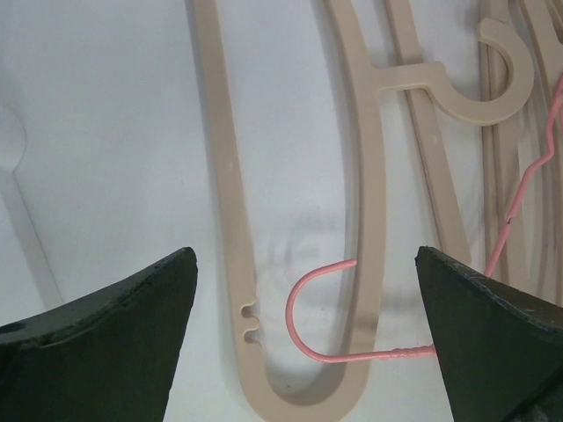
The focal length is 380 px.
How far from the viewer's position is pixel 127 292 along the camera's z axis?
0.101m

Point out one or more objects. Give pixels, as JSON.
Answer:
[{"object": "beige hangers", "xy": [236, 219]}]

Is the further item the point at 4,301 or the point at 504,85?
the point at 504,85

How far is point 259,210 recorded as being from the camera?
252 mm

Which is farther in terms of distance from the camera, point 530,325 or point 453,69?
point 453,69

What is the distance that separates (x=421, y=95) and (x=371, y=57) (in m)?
0.047

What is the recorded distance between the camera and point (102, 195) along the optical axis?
249 millimetres

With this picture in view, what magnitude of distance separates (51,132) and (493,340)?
27.3cm

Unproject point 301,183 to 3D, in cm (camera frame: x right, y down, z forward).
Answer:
(1.4, -1.9, 25.7)

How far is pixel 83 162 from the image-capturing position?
252mm

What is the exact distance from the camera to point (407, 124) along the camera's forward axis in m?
0.269

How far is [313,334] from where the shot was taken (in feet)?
0.786

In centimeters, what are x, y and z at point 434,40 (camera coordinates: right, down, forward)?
(11.8, -13.1, 28.2)

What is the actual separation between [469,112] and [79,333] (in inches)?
10.65

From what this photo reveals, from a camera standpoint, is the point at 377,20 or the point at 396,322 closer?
the point at 396,322

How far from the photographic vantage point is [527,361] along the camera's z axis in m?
0.071

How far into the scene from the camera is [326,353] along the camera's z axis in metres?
0.238

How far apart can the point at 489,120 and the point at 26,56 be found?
320 millimetres
